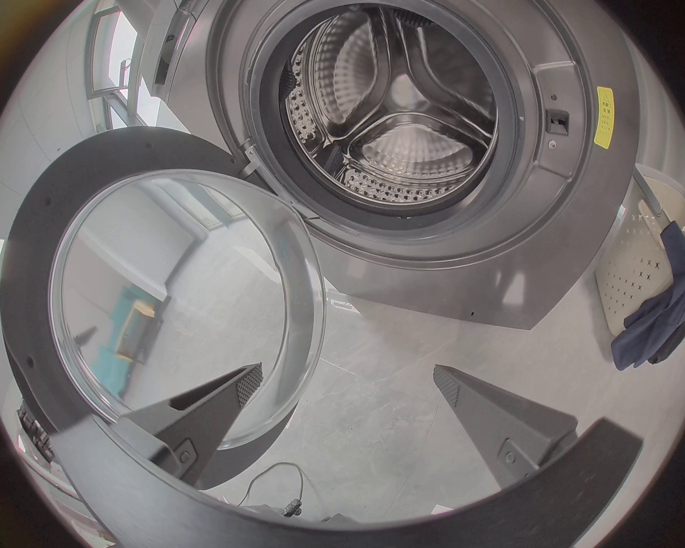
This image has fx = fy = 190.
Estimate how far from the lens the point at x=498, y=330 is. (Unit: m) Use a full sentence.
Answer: The camera sees the point at x=498, y=330 at a depth of 0.378 meters.
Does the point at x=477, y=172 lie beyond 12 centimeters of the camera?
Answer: yes
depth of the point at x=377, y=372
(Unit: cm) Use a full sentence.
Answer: The range from the camera to the point at x=377, y=372 is 47.6 centimeters.
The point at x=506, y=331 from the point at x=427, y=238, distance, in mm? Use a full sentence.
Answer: The 3D distance between the point at x=506, y=331 and the point at x=427, y=238 comes to 369 millimeters.
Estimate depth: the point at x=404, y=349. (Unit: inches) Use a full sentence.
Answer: Looking through the camera, the point at x=404, y=349 is about 18.8 inches away.
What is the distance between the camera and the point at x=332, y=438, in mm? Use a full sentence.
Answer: From where the picture was taken, the point at x=332, y=438 is about 412 millimeters away.
